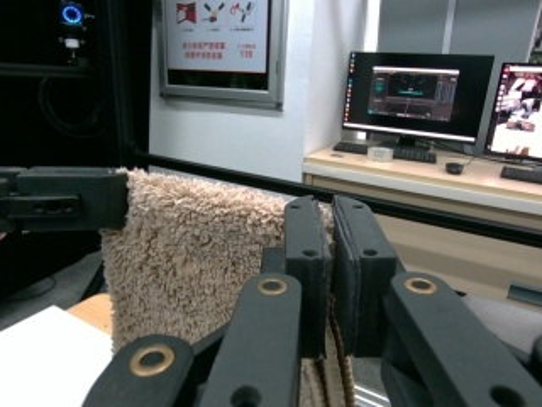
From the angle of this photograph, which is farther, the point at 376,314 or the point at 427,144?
the point at 427,144

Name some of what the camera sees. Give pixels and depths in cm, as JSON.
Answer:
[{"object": "towel", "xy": [187, 255], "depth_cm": 14.5}]

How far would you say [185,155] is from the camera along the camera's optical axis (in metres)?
1.764

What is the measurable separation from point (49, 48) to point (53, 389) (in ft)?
4.271

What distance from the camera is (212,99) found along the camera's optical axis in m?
1.606

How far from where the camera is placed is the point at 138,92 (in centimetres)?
157.4

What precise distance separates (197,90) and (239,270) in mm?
1601

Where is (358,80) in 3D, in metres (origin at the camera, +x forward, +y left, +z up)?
(1.696, -0.408, 0.574)

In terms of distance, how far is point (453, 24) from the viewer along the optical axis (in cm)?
161.3

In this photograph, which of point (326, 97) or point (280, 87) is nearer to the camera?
point (280, 87)

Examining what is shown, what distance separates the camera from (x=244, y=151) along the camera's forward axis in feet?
5.237

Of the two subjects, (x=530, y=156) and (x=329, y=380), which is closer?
(x=329, y=380)

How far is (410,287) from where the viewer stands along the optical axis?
0.070 meters

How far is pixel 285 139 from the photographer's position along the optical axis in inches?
58.58

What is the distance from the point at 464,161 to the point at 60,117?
1.624 metres

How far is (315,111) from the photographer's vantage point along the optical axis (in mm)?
1487

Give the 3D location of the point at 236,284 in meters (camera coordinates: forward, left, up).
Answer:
(0.133, 0.012, -0.029)

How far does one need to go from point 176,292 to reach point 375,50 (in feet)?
6.412
